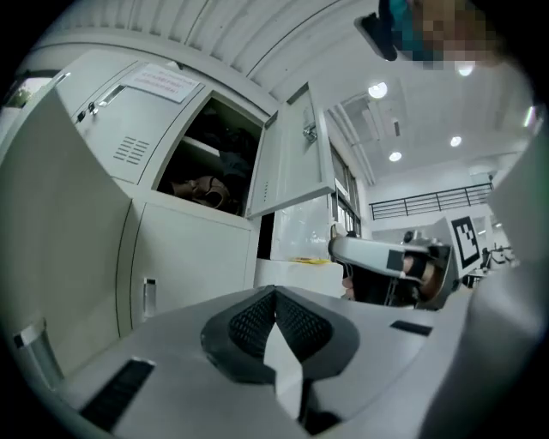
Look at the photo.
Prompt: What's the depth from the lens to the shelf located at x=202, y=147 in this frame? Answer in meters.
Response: The depth is 0.342 m.

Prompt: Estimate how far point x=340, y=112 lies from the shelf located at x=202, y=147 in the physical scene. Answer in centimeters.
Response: roughly 440.8 cm

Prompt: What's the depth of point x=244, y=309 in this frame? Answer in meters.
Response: Looks like 0.068 m.

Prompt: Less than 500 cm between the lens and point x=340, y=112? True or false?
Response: True

